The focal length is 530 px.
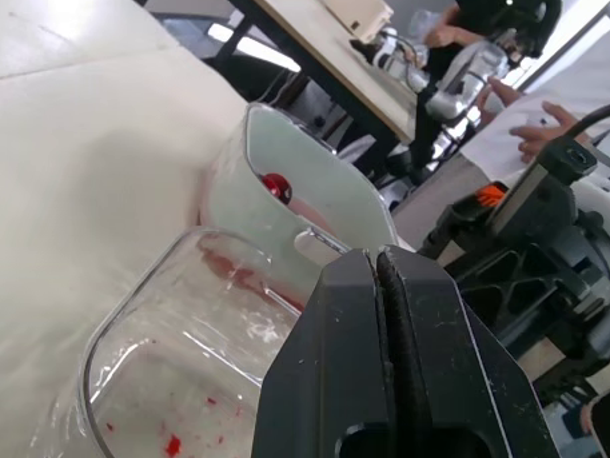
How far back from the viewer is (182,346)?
0.289 m

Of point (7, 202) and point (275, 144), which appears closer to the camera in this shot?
point (7, 202)

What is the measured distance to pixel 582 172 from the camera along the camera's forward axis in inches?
5.79

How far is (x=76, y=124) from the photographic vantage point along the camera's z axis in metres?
0.378

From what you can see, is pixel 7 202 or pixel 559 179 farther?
pixel 7 202

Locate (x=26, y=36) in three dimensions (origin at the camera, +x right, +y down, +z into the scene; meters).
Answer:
(-0.220, -0.152, 0.419)

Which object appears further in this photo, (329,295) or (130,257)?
(130,257)

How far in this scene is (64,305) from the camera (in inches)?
10.18

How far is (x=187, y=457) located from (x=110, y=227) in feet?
0.482

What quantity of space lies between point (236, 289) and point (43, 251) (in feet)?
0.398

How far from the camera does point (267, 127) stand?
463 mm

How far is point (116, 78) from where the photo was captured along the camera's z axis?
470mm

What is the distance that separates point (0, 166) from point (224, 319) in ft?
0.507

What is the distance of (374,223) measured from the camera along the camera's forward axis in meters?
0.446

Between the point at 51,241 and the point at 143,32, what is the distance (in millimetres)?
375

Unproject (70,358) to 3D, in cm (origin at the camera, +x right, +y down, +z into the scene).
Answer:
(-10.4, 5.8, 23.7)

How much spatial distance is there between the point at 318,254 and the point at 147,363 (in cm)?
13.7

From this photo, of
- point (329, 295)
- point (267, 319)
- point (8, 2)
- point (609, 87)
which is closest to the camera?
point (329, 295)

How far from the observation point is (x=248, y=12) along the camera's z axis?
1.194 meters

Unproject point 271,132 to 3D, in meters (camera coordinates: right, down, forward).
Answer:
(-0.029, -0.085, 0.467)

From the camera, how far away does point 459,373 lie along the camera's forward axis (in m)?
0.061

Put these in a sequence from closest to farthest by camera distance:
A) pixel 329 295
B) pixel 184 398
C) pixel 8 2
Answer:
pixel 329 295
pixel 184 398
pixel 8 2

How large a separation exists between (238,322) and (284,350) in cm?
26.7
